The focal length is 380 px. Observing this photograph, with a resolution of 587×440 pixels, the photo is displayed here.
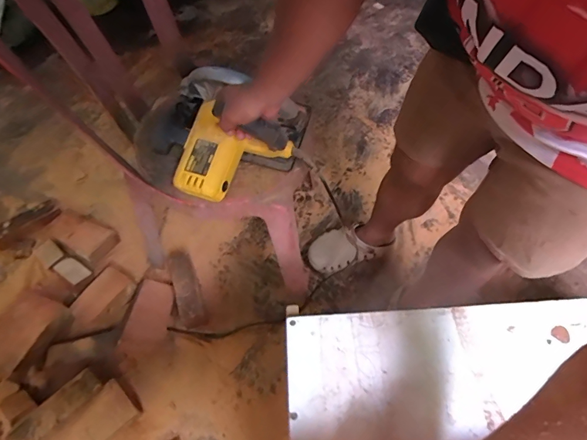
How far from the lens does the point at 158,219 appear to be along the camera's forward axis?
1301mm

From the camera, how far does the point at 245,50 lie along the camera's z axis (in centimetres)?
185.6

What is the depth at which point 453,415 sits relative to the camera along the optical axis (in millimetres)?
505

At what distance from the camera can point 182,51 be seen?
1756 mm

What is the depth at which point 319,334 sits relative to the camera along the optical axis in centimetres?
55.6

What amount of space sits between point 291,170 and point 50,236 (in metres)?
0.85

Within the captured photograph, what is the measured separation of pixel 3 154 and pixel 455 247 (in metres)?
1.77

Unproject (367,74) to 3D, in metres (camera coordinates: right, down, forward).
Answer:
(0.346, -0.682, 1.711)

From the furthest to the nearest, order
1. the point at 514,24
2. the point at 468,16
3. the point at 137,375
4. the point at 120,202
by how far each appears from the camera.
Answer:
the point at 120,202
the point at 137,375
the point at 468,16
the point at 514,24

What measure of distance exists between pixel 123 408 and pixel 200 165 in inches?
24.33

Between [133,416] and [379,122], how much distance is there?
128.7 cm

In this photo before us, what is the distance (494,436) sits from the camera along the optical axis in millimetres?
370

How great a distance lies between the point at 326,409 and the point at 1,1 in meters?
2.43

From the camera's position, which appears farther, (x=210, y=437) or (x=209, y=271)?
(x=209, y=271)

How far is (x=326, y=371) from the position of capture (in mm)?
531

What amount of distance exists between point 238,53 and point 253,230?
3.424 feet

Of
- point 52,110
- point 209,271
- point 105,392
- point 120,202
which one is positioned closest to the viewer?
point 105,392

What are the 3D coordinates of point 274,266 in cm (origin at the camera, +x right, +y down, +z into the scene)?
(-5.5, 13.8, 118.9)

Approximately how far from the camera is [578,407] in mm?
293

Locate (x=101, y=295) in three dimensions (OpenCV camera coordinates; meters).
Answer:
(-0.514, 0.199, 1.082)

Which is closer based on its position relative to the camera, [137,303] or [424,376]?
[424,376]

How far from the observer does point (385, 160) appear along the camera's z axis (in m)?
1.43

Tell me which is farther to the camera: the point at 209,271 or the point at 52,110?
the point at 52,110
